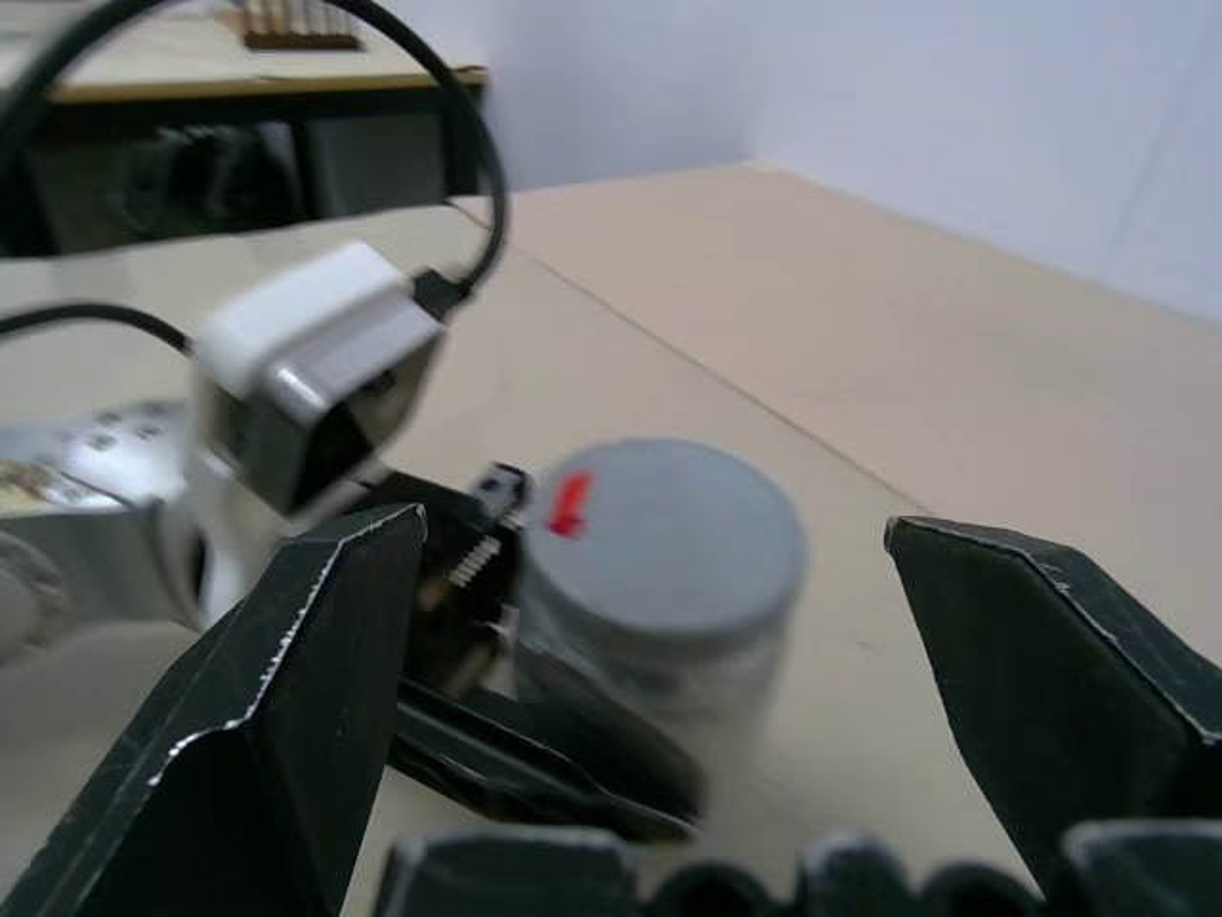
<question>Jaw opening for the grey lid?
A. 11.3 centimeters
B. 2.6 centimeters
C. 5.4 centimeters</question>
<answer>C</answer>
